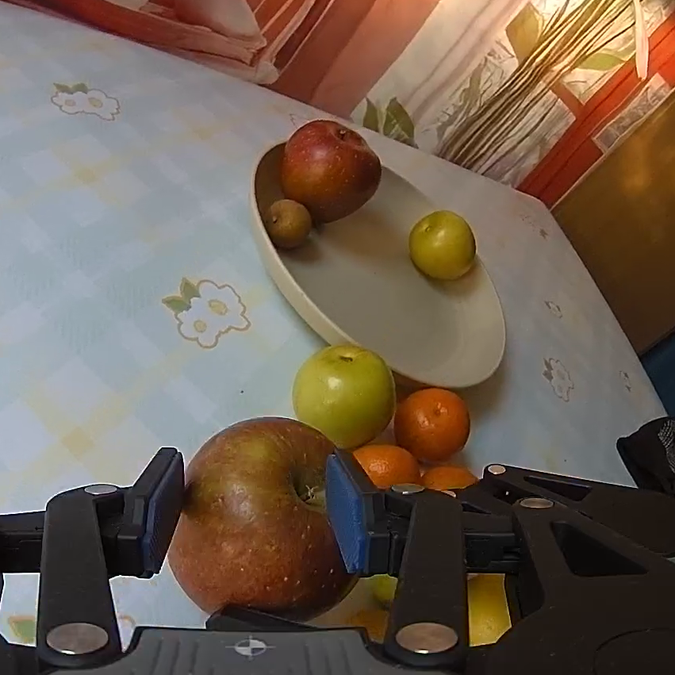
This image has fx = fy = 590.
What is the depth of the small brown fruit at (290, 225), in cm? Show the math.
Actual span ≈ 2.9 cm
Opposite edges: (279, 199), (299, 247)
Apparent span = √((299 − 279)² + (247 − 199)²) = 52 px
Distance from the camera = focal length × actual span ÷ apparent span = 590 × 2.9 ÷ 52 = 32.9 cm
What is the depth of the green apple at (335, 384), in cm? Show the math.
Actual span ≈ 4.7 cm
Opposite edges: (303, 362), (389, 422)
Apparent span = √((389 − 303)² + (422 − 362)²) = 105 px
Distance from the camera = focal length × actual span ÷ apparent span = 590 × 4.7 ÷ 105 = 26.4 cm
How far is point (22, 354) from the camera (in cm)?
22.7
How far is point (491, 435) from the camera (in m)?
0.349
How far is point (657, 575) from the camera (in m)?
0.062
